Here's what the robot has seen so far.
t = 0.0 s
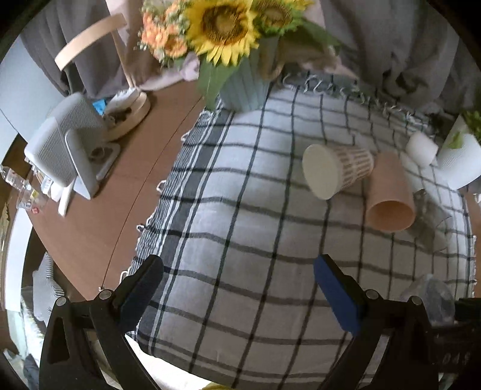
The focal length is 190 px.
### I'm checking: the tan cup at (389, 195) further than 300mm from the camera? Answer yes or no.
No

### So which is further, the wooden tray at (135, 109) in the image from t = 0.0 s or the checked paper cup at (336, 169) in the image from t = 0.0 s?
The wooden tray

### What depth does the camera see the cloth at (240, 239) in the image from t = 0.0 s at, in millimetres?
232mm

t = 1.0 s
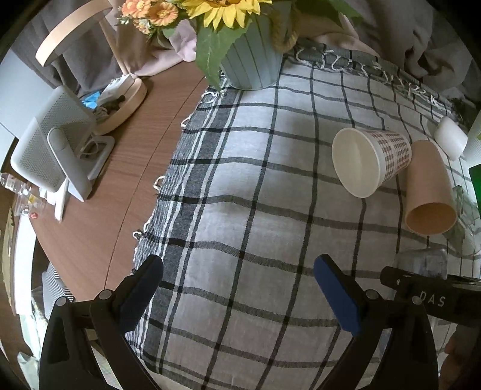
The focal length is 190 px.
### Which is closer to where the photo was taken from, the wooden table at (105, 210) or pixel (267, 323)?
Pixel (267, 323)

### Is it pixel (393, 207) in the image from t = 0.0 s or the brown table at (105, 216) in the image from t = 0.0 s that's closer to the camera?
Pixel (393, 207) in the image from t = 0.0 s

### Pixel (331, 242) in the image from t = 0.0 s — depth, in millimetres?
216mm

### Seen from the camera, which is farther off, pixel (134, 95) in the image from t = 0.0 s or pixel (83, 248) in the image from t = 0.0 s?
Pixel (134, 95) in the image from t = 0.0 s

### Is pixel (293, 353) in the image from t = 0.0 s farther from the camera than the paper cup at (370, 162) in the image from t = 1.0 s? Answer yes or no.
Yes

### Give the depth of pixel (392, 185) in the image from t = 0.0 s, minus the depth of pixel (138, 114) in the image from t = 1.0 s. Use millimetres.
-148mm

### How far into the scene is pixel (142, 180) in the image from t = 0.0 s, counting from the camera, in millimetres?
300mm

